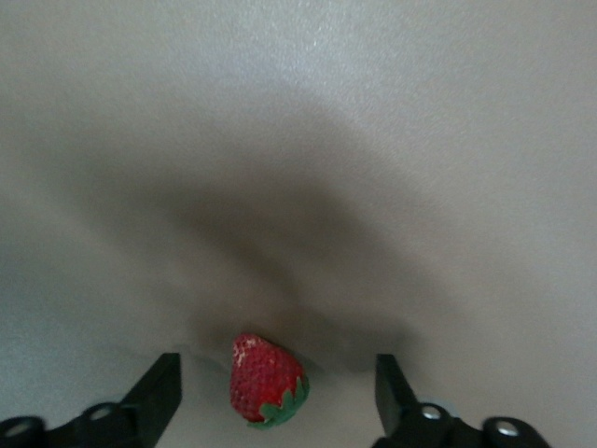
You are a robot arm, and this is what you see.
How far does the red strawberry sit to either side of the jaws?
Estimate: 0.1 in to the left.
